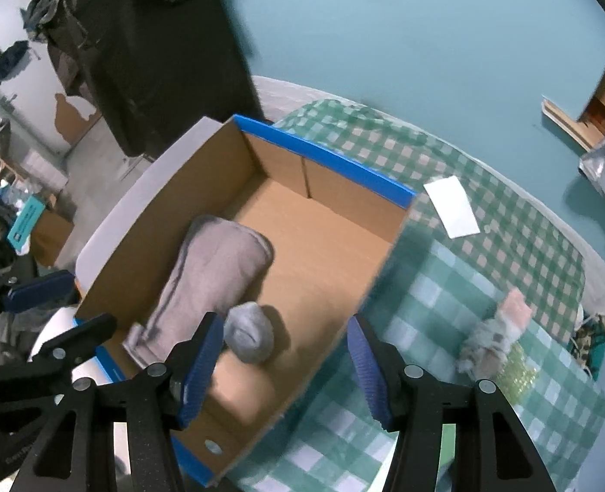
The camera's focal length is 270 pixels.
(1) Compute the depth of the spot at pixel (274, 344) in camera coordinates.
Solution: Around 28.6 cm
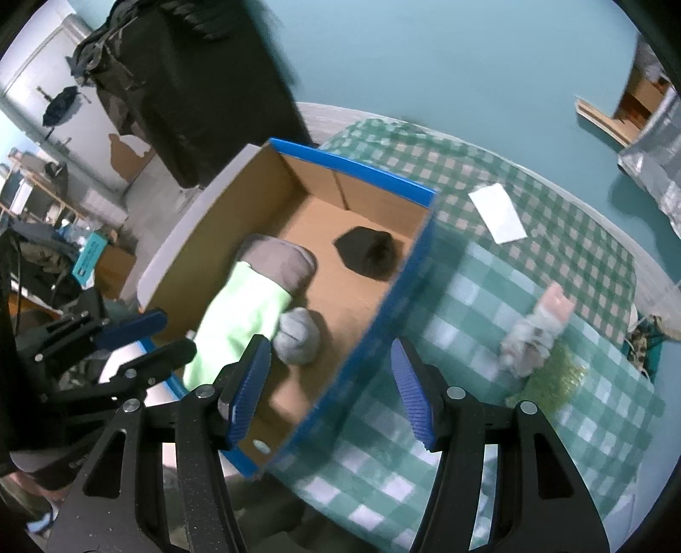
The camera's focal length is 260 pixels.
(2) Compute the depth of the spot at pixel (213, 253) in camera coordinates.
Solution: Around 32.2 cm
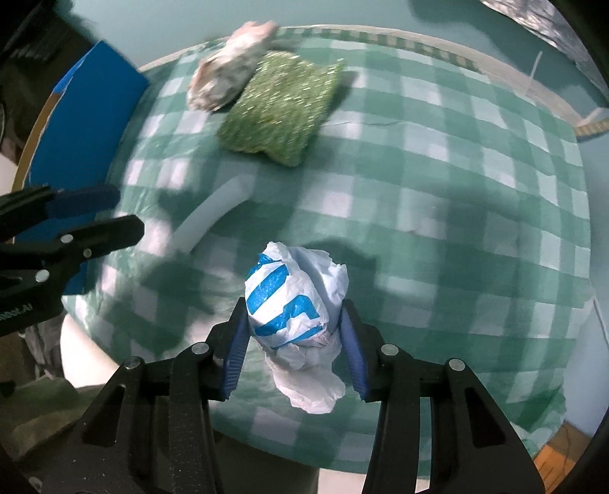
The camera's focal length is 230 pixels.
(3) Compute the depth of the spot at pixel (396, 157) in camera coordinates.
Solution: Around 15.0 cm
